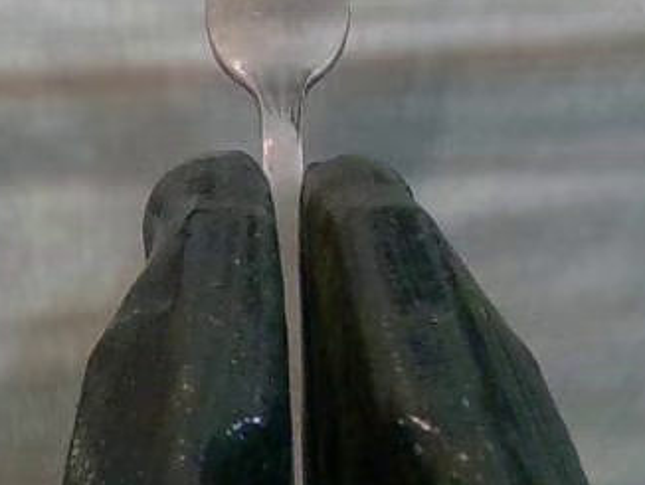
Camera-to-point x=505, y=161 range? Roughly is fine. Use a full sentence.
In this image, the depth of point x=505, y=161 is roughly 17 centimeters.

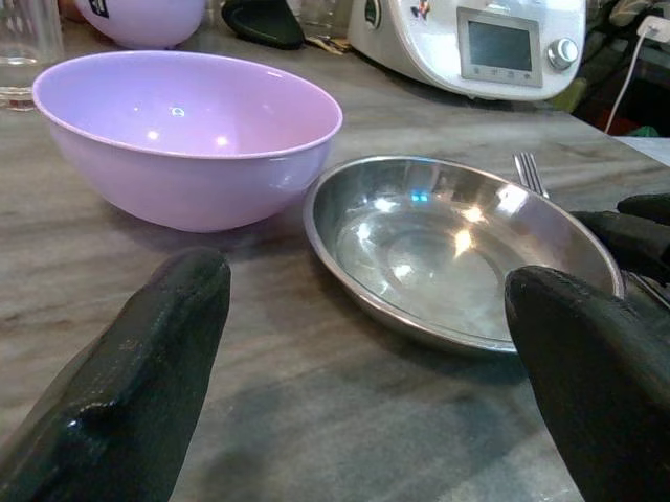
Camera-to-point x=203, y=106 range? Roughly is fine. Use a full sentence.
In this image, the depth of point x=203, y=106 is roughly 26 centimeters.

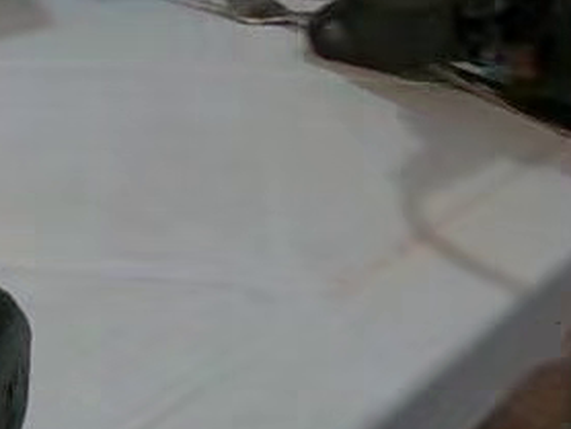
Camera-to-point x=35, y=19 range? Roughly is fine. Use a full sentence.
In this image, the depth of point x=35, y=19 is roughly 34 centimeters.

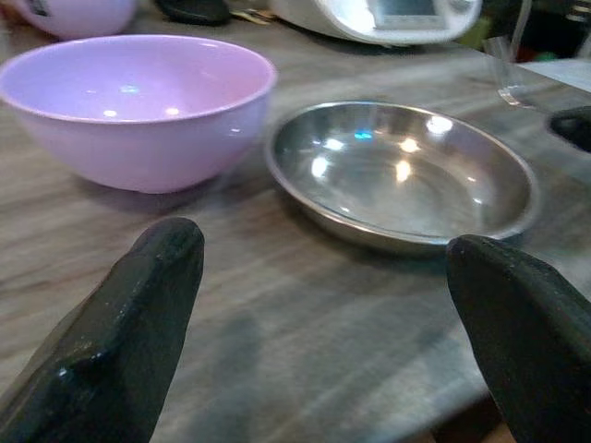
Camera-to-point x=324, y=380 range? Roughly is fine. Use a full sentence.
In this image, the depth of point x=324, y=380 is roughly 14 centimeters.

